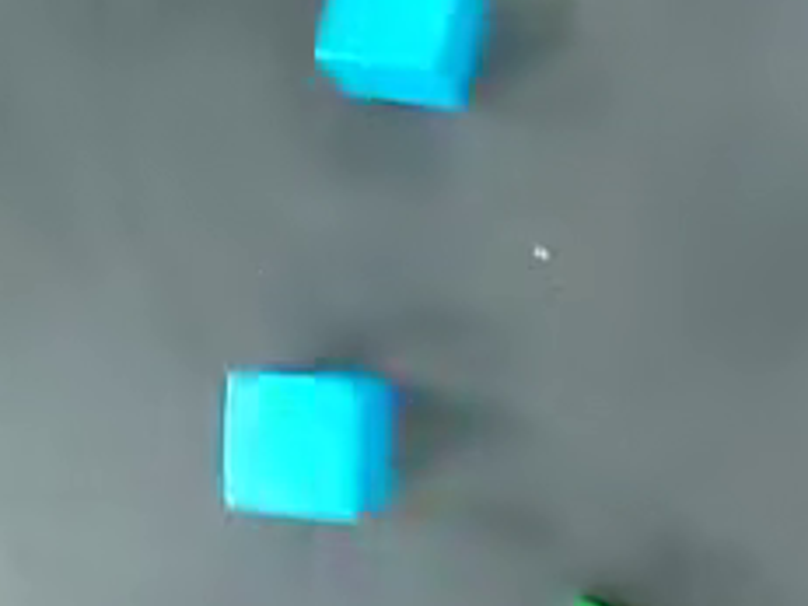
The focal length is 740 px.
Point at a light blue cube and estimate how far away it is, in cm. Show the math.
Pixel: (309, 432)
Endpoints: (309, 373), (309, 520)
Size in pixels = 520 - 373 = 147 px
True size ≈ 3.1 cm
Distance = focal length · true size / size in pixels = 740 · 3.1 / 147 = 15.6 cm
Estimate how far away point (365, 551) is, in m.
0.186
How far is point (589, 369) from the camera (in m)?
0.173
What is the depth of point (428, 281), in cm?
18.0
